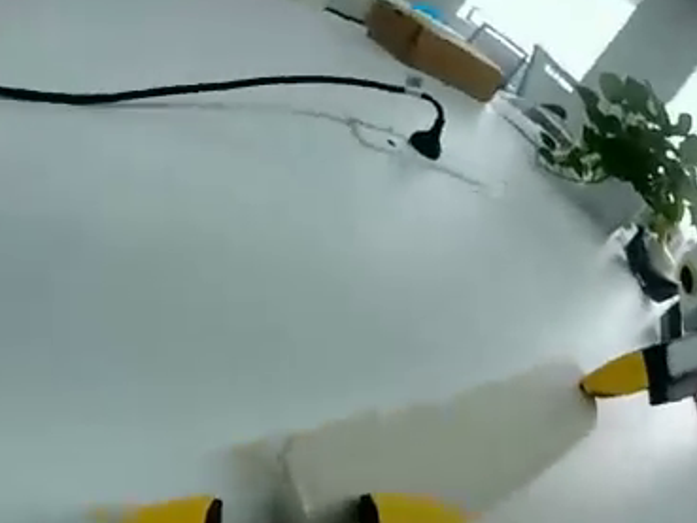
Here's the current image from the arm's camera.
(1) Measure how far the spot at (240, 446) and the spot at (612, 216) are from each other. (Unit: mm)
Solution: 938 mm.
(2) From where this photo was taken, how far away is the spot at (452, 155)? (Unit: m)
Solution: 0.461 m.
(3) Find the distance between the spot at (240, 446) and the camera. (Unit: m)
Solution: 0.137 m.
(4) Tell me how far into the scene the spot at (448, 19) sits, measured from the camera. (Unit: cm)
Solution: 381.1 cm.
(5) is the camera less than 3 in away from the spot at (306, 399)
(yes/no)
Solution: No.
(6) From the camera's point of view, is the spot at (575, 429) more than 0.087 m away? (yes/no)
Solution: Yes.
